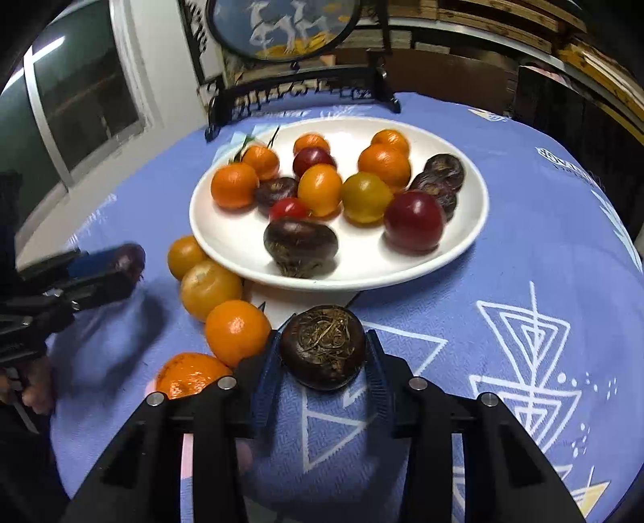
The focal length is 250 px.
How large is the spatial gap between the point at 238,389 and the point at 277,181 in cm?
17.2

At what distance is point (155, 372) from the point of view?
130 millimetres

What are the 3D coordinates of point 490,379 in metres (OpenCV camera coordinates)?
(0.094, 0.059, 0.107)

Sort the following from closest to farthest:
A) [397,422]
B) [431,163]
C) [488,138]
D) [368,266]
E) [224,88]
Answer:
[397,422] → [368,266] → [431,163] → [488,138] → [224,88]

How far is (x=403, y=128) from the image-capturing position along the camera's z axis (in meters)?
0.244

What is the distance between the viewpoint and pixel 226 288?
136mm

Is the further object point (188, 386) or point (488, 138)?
point (488, 138)

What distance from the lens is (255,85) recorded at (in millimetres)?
392

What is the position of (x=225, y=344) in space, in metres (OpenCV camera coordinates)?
(-0.049, 0.035, 0.112)

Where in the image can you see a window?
[81,93]

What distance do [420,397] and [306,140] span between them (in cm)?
23.0

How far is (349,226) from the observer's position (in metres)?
0.185

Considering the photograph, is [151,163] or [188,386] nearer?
[188,386]

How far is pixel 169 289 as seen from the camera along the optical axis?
0.175 meters

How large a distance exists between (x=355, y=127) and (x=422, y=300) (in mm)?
233

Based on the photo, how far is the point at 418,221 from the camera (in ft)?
0.453

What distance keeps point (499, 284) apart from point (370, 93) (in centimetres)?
49.5

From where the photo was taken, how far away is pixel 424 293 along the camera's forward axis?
15.1 cm
